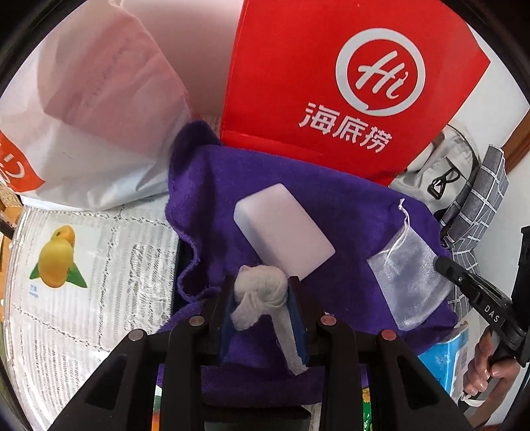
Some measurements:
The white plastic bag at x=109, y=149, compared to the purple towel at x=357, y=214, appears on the left side in the image.
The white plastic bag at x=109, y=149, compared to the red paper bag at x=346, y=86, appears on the left side in the image.
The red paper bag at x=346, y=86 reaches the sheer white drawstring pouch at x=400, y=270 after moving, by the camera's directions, 92 mm right, 157 mm down and 72 mm forward.
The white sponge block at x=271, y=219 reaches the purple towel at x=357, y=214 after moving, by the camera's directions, 111 mm right, 11 mm up and 69 mm forward.
